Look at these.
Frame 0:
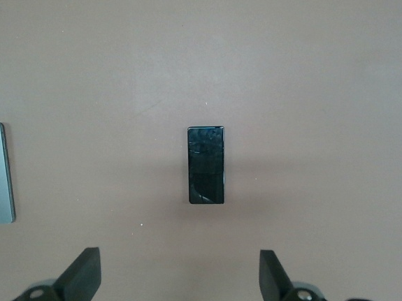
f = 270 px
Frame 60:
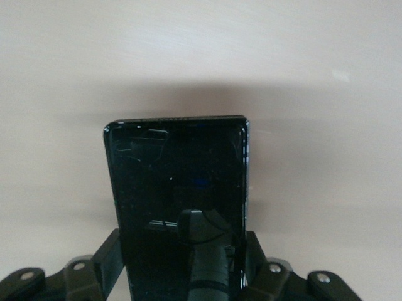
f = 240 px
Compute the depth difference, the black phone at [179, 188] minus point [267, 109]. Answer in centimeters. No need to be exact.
-4 cm.
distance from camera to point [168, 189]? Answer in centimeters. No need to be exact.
12 cm.
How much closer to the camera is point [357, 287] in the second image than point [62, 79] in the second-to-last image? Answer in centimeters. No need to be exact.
32 cm.
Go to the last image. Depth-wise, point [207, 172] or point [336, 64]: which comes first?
Point [207, 172].
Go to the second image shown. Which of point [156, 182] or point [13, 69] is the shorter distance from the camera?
Point [156, 182].
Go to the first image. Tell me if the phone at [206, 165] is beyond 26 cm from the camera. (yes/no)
Yes.
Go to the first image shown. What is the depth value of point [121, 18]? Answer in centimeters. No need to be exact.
52 cm.
